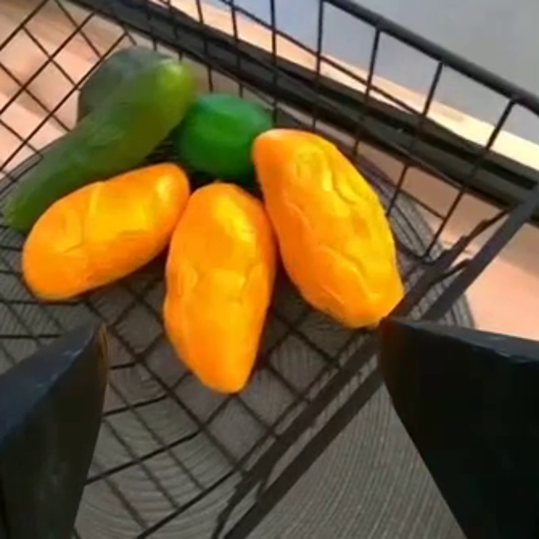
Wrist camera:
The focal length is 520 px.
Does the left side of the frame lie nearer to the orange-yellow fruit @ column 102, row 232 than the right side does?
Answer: yes
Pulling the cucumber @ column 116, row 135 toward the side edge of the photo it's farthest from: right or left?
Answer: right
